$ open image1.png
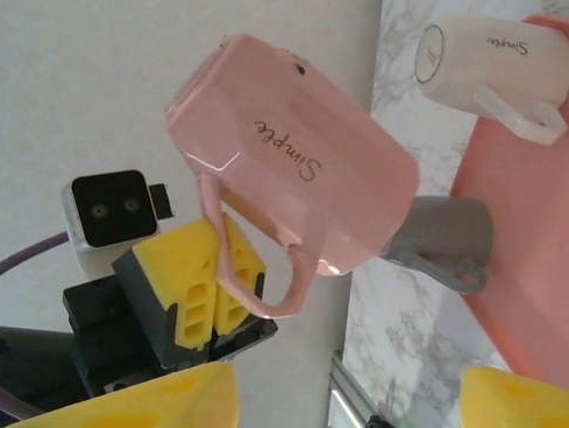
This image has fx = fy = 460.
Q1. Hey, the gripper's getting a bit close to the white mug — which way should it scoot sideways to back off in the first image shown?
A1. left

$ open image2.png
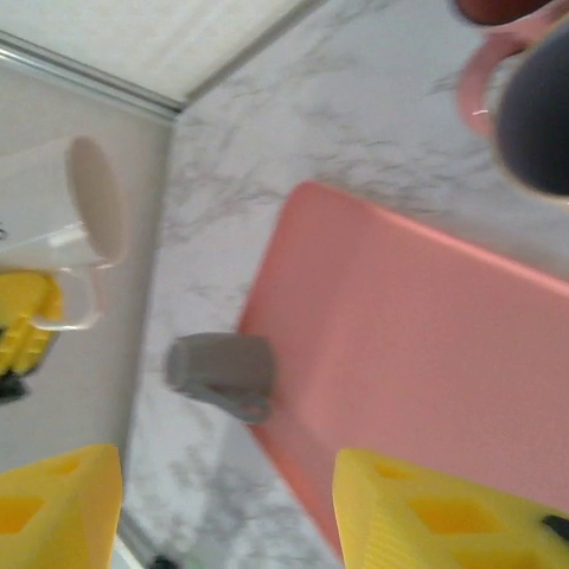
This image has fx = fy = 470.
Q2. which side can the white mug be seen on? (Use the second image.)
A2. left

